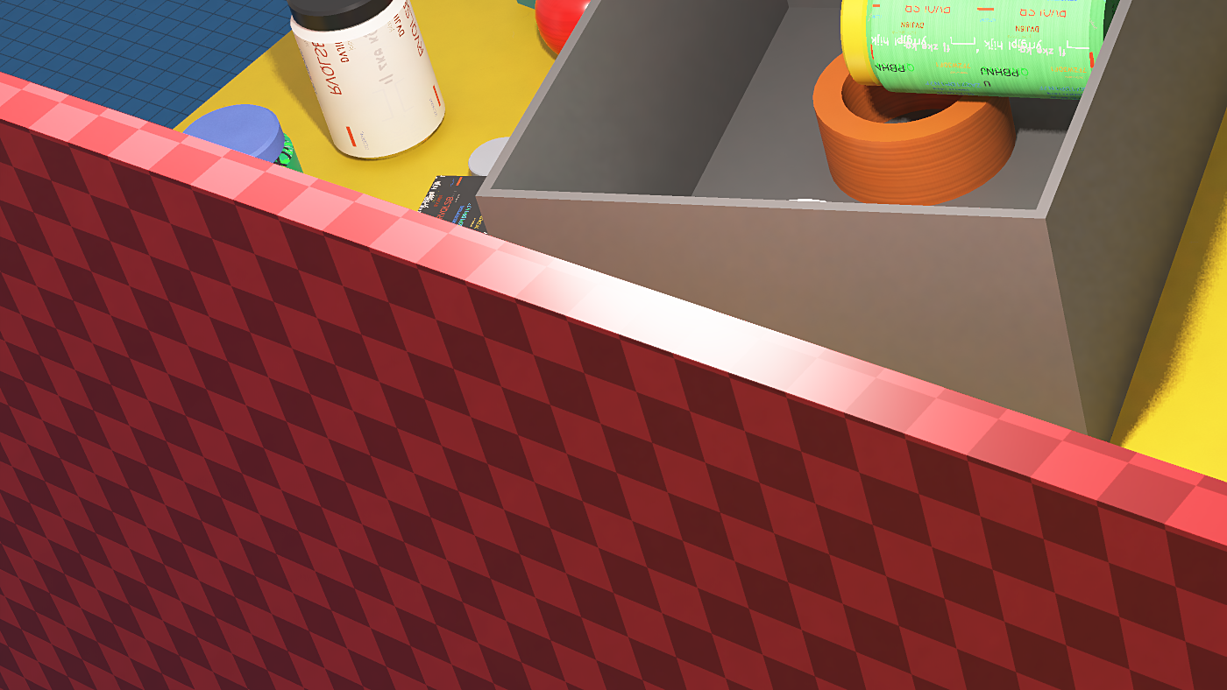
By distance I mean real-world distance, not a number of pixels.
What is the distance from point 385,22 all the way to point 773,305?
1.372 feet

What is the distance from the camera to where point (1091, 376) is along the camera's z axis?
1581 mm

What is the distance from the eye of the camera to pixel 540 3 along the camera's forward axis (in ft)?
6.450

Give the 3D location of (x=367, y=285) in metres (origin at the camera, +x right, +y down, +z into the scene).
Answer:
(-0.078, -0.019, 1.008)

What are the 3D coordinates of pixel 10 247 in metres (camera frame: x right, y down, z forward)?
(-0.220, -0.036, 1.163)

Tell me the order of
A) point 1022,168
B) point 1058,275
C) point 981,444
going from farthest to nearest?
1. point 1022,168
2. point 1058,275
3. point 981,444

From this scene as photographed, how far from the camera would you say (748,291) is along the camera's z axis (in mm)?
1596

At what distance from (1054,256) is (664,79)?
1.206 ft

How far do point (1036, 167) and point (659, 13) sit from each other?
230 millimetres

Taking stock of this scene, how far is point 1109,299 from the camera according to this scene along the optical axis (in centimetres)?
160.4

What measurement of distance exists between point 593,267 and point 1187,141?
347mm

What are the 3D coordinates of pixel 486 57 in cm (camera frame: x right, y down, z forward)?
(-8.1, -18.3, 202.6)

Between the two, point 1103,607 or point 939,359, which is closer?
point 1103,607

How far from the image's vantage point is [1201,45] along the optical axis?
1.744 metres

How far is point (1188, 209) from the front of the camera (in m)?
1.739

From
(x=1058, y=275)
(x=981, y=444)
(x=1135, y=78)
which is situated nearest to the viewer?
(x=981, y=444)

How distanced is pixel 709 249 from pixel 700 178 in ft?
0.944

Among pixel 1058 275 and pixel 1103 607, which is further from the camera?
pixel 1058 275

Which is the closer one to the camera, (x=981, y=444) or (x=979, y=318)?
(x=981, y=444)

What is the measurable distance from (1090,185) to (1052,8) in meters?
0.179

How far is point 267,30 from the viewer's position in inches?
137.28

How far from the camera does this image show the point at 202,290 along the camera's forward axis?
108.5 centimetres

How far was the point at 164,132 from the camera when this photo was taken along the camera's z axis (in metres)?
1.070
